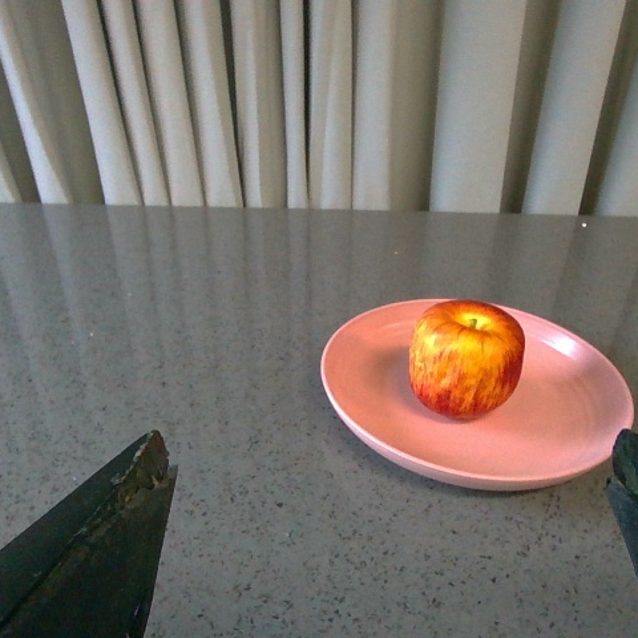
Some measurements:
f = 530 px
Verify: TCP axis passes within 1.9 inches of the apple.
No
Along the approach direction, how far is the apple past the fingertips? (in inches)
6.8
